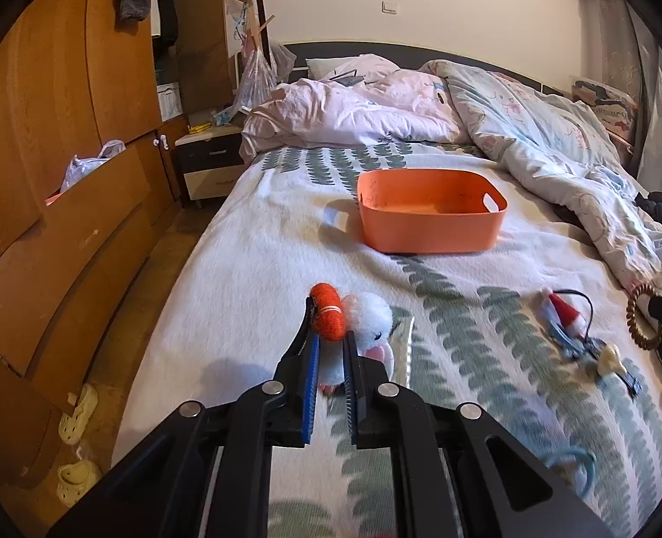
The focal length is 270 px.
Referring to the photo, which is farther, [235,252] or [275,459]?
[235,252]

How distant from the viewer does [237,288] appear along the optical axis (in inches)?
11.34

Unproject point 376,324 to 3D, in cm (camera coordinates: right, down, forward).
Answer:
(2.0, 2.4, 11.5)

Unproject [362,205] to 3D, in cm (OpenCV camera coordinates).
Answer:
(3.7, -7.5, 30.9)

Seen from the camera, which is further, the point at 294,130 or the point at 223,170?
the point at 223,170

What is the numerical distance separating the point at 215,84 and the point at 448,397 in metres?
1.706

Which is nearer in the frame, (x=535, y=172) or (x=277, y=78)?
(x=535, y=172)

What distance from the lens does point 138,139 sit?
89.2 centimetres

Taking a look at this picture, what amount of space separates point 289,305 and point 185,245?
1.091 metres

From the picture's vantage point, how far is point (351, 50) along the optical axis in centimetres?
109.8

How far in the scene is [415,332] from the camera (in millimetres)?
249

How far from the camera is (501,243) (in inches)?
12.81

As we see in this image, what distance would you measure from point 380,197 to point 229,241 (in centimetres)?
24.4

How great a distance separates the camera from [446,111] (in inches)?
29.73

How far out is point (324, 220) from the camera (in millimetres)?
380

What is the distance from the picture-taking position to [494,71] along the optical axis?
1.080 metres

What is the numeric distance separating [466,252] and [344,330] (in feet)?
0.932

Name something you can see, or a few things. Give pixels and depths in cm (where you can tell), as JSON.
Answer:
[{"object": "white pompom", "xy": [369, 317], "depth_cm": 11.6}, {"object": "orange basket", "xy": [430, 214], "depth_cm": 27.9}, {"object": "black cord", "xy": [591, 310]}, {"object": "teal bracelet", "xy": [581, 465]}]
